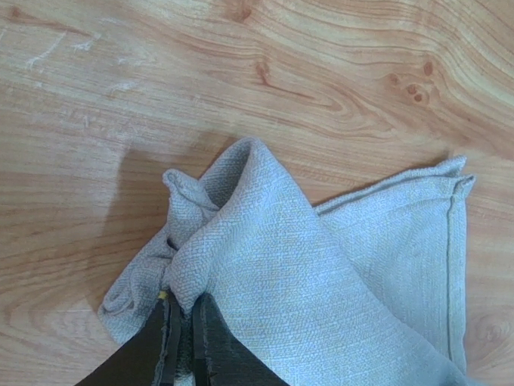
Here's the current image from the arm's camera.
Q1. gripper axis vs the beige napkin at x=312, y=284: inside 2.3 cm? Reply YES or NO.
A1. NO

Q2. Advance the TCP 0.8 cm along its approach direction: would it remain short of the beige napkin at x=312, y=284? Reply YES or NO.
A2. YES

